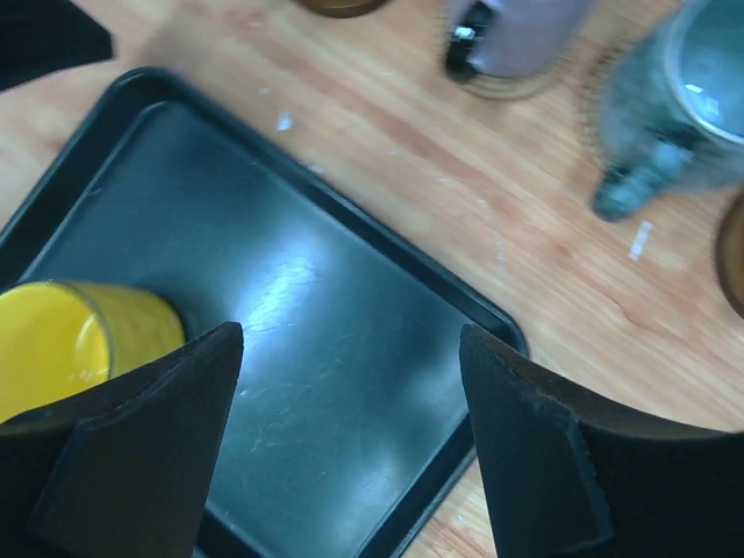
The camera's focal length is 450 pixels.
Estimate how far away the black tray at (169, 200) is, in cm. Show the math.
Real size ≈ 34.0 cm
Edges: (29, 196), (442, 497)
Size in pixels = √((442 - 29)² + (497 - 196)²) = 511 px
Distance from the camera = focal length · real size / size in pixels = 450 · 34.0 / 511 = 29.9 cm
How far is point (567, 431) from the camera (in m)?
0.07
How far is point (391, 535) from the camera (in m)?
0.28
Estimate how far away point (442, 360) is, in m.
0.30
